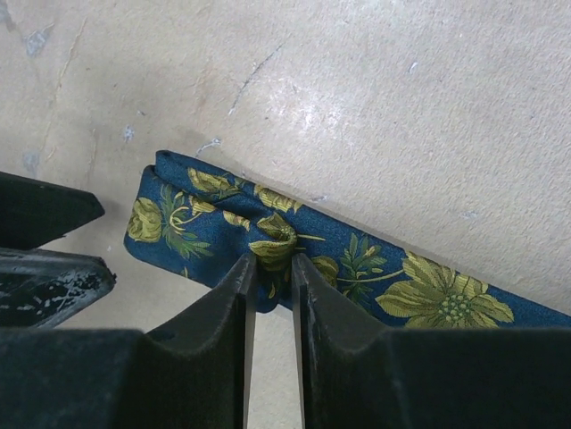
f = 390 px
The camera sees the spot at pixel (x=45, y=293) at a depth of 120 mm.
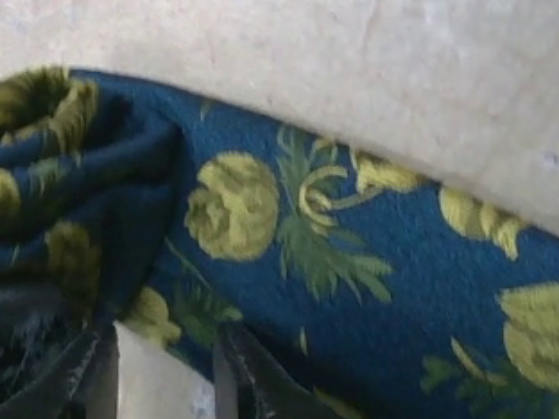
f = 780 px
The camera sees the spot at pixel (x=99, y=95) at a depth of 145 mm.
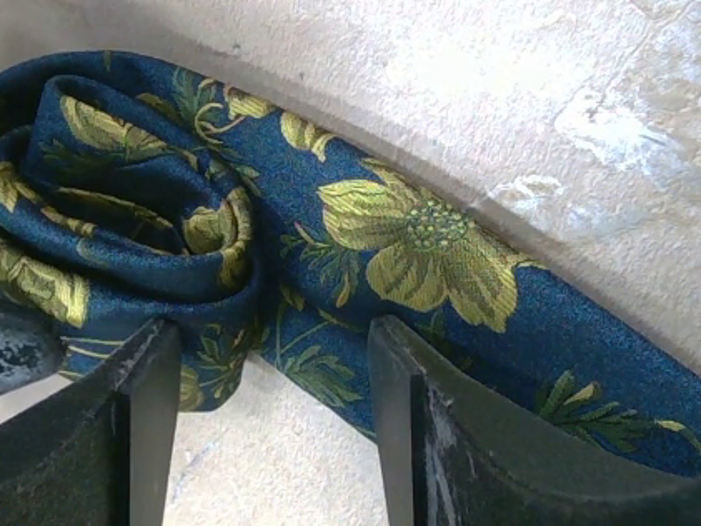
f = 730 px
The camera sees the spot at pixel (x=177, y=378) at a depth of 138 mm.
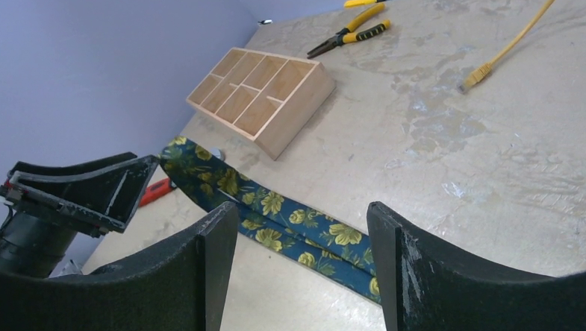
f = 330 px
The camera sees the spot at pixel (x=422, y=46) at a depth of 466 mm.
